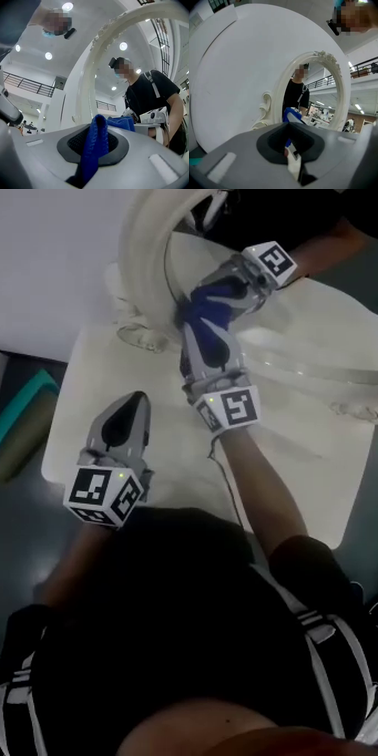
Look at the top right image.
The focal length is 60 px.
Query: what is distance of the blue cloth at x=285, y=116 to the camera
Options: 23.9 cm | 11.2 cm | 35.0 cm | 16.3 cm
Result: 23.9 cm
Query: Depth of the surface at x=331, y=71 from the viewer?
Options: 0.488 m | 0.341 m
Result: 0.341 m
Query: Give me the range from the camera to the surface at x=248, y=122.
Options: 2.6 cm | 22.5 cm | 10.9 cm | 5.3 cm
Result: 22.5 cm
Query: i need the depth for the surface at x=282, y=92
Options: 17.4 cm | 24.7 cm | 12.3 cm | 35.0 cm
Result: 24.7 cm
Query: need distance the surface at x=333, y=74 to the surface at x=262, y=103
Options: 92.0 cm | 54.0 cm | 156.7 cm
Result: 54.0 cm
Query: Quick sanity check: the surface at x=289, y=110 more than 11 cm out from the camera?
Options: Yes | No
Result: Yes
